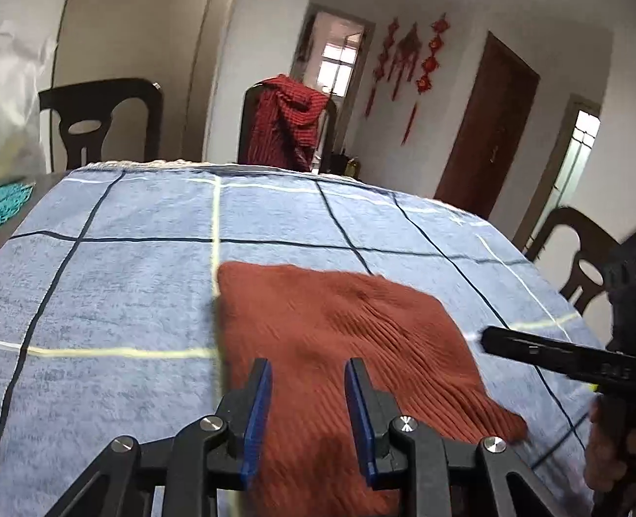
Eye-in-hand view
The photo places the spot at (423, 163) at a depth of 2.40 m.
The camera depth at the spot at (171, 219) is 0.33 m.
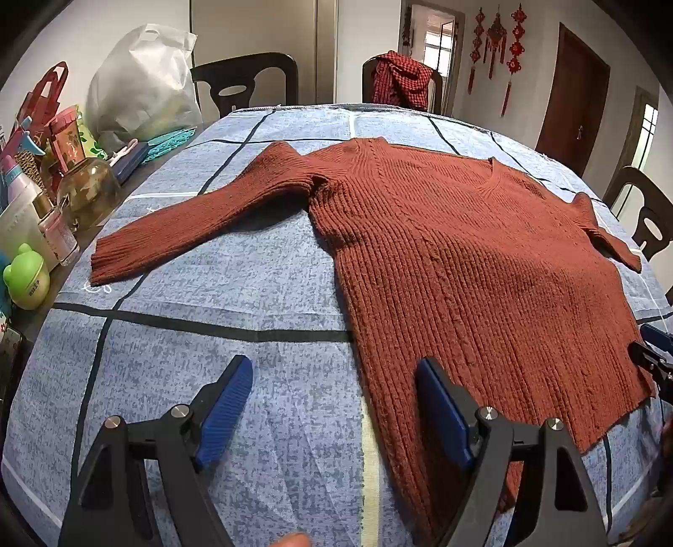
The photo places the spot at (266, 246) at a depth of 0.17 m.
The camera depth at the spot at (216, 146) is 0.31 m.
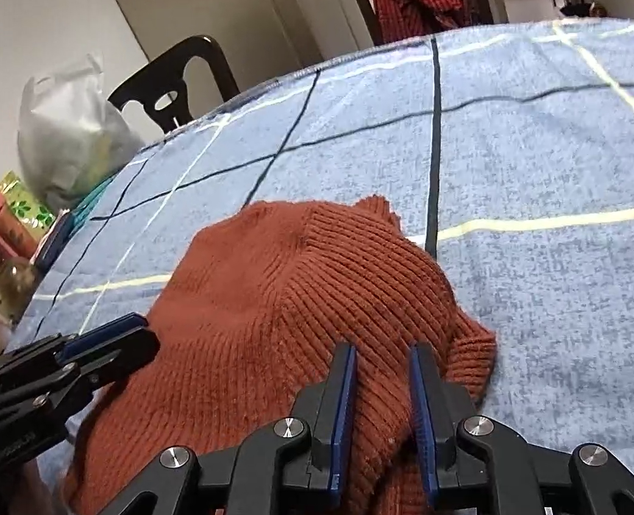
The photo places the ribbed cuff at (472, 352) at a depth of 0.13 m.
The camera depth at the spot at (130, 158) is 0.84 m.
